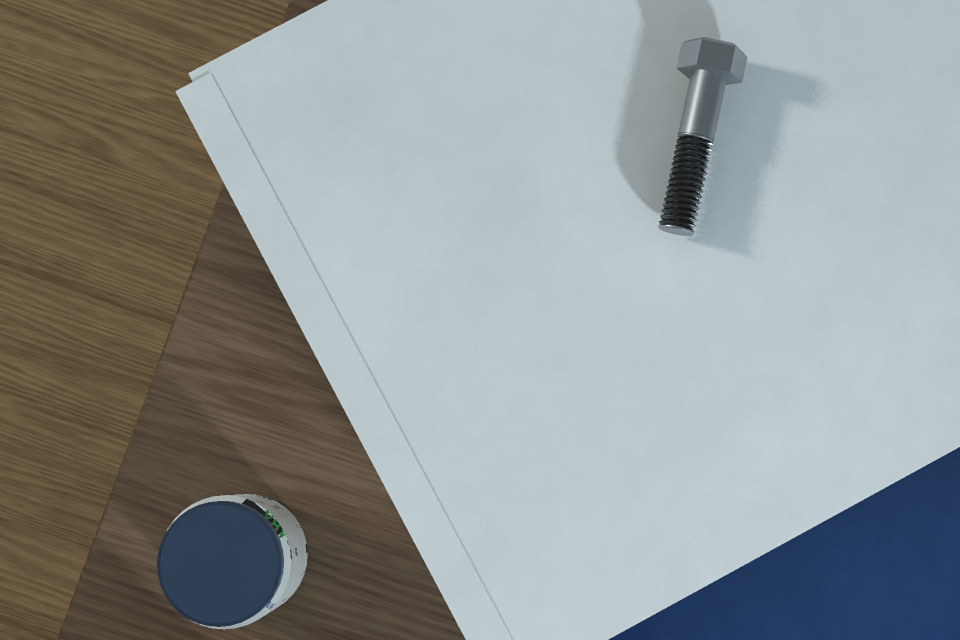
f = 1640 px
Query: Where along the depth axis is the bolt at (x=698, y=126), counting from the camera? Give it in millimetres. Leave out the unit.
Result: 519
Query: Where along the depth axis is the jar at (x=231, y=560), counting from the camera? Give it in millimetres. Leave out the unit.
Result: 851
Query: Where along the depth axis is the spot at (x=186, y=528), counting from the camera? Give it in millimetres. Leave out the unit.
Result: 853
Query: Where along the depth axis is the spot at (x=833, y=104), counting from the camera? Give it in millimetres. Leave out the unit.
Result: 535
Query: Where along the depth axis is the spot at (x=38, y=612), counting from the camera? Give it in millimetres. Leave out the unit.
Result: 1751
